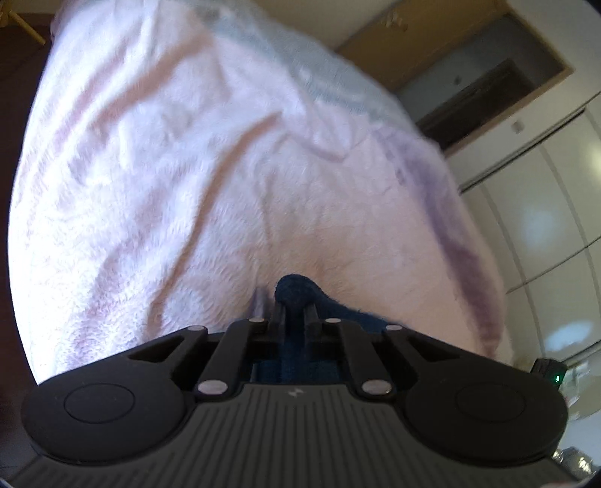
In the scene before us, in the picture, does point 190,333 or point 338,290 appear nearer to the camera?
point 190,333

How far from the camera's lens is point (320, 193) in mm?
287

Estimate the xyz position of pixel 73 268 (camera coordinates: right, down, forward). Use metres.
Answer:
(-0.102, 0.013, 0.099)

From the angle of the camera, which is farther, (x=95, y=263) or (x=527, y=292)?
(x=527, y=292)

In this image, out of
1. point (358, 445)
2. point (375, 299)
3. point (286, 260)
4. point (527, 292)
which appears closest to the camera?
point (358, 445)

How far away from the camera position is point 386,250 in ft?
1.184

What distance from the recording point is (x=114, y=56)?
0.134 meters

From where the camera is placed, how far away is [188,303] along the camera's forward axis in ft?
0.436

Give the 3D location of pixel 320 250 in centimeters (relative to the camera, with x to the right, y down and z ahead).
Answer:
(2.3, 0.9, 24.7)

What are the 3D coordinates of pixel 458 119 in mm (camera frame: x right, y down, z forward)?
(1672, -1238, 2291)

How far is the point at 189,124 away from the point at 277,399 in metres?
0.182

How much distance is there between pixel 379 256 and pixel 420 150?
467 millimetres

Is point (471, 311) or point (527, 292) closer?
point (471, 311)

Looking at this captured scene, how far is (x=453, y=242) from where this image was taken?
0.628 metres

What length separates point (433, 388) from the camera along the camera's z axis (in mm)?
54

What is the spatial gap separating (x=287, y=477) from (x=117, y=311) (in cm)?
10.7

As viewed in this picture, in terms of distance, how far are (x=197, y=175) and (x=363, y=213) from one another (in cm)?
23.7

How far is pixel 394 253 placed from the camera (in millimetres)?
383

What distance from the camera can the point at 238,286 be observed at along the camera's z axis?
0.160 m

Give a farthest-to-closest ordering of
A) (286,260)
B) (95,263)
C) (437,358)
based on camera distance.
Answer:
(286,260) → (95,263) → (437,358)

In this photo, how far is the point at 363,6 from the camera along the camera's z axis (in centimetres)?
122.6

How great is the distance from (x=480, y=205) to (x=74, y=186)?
2.297m

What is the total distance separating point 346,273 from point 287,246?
0.265 feet
